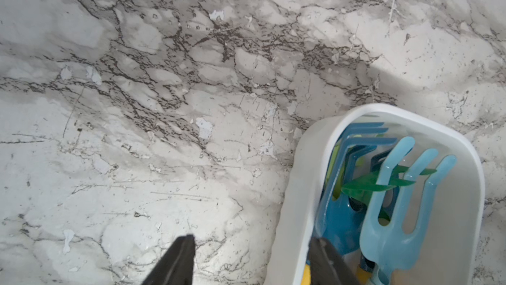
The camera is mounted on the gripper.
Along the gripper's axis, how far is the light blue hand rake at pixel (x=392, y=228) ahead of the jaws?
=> ~6.6 centimetres
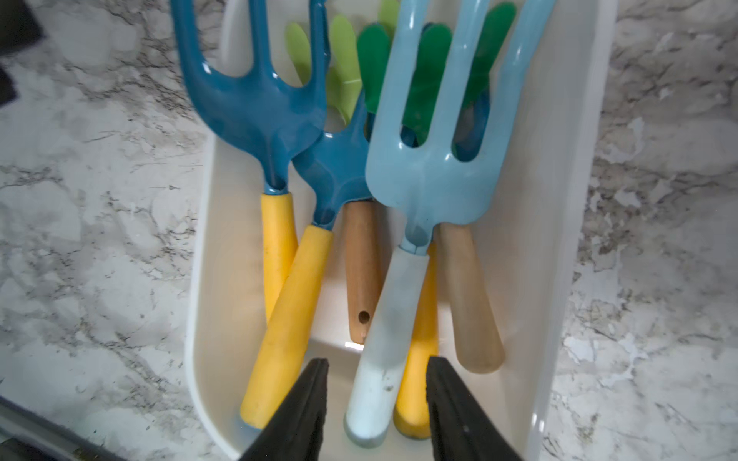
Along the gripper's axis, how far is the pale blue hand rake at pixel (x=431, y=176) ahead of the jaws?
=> ~4.9 centimetres
